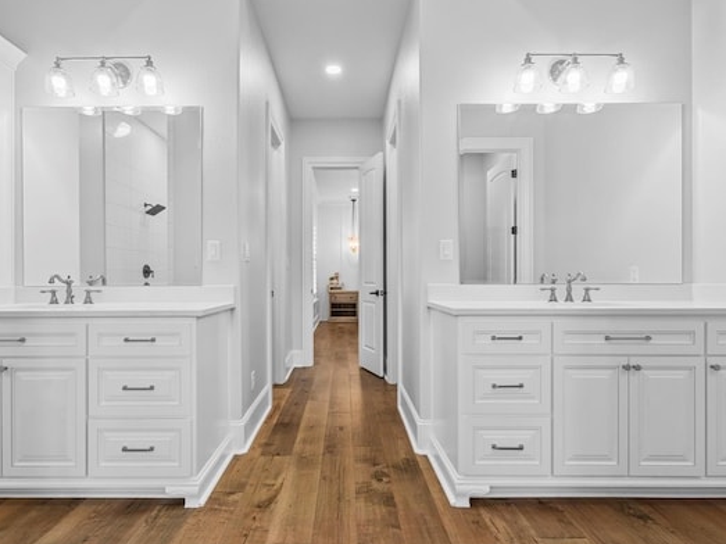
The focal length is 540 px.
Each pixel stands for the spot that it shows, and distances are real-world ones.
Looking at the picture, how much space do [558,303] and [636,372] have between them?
0.62 metres

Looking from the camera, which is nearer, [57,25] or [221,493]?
[221,493]

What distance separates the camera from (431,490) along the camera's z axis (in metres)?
2.46

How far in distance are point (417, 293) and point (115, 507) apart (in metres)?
1.87

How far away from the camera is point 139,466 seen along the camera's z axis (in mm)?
2248

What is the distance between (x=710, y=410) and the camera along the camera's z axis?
7.69ft

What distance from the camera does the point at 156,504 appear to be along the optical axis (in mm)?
2256

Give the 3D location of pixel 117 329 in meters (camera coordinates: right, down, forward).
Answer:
(-1.05, 0.25, 2.26)

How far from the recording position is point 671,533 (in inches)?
82.1

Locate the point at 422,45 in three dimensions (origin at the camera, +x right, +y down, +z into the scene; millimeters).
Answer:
(328, -1256, 3025)

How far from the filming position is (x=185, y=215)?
117 inches

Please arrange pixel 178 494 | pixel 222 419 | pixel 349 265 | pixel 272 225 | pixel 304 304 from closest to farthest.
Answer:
1. pixel 178 494
2. pixel 222 419
3. pixel 272 225
4. pixel 304 304
5. pixel 349 265

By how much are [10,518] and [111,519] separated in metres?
0.42

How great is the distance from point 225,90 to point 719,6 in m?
2.63

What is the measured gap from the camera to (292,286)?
576 cm

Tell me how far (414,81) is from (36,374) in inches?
100

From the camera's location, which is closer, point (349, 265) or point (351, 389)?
point (351, 389)

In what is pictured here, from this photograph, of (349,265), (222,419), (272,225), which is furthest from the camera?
(349,265)

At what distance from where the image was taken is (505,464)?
2320 mm

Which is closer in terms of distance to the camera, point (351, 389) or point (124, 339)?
point (124, 339)

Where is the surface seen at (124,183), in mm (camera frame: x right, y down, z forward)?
(-1350, -499, 3002)

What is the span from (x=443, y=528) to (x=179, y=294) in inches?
69.9

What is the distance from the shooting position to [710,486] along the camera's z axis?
7.74 ft
